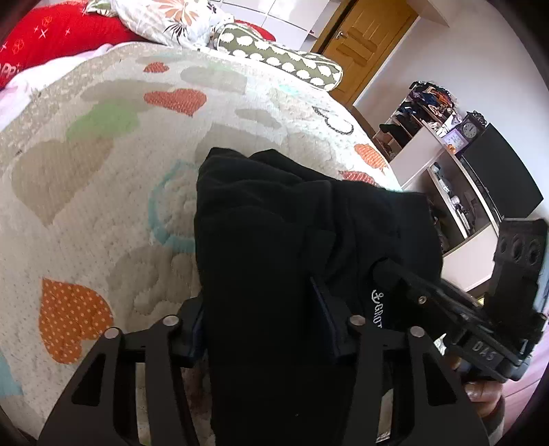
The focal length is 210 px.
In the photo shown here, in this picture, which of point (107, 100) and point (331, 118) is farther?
point (331, 118)

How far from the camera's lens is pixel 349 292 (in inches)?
4.62

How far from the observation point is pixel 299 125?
0.322m

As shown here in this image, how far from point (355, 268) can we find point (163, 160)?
0.597ft

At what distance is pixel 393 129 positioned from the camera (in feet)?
5.663

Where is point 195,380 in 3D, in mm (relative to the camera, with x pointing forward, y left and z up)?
(96, 41, -92)

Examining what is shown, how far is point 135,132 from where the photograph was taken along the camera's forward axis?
0.180m

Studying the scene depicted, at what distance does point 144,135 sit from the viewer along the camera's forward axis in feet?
0.600

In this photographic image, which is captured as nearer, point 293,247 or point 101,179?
point 293,247

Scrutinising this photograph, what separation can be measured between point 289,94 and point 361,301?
1.450ft

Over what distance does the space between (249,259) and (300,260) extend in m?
0.029

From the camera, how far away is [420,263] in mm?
123

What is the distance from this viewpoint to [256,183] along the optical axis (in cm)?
12.4

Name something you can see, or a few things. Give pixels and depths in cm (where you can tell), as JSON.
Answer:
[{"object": "black pants", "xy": [274, 247], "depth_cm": 10.7}, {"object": "clock", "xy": [456, 140]}, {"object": "wooden door", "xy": [363, 37]}, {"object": "heart-patterned quilt", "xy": [103, 171], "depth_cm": 14.2}]

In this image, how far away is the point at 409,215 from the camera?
0.445 ft

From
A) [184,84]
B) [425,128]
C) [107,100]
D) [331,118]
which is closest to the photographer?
[107,100]

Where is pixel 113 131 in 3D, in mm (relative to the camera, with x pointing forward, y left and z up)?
(169, 161, 99)

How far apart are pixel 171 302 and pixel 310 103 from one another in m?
0.483
